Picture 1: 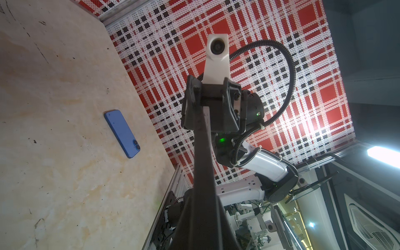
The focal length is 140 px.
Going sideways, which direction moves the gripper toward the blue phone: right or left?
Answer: left
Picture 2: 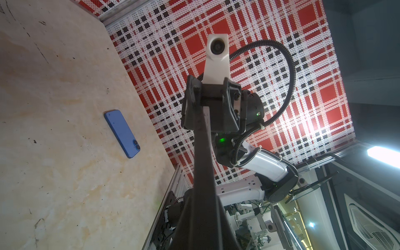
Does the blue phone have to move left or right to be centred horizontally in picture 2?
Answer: right
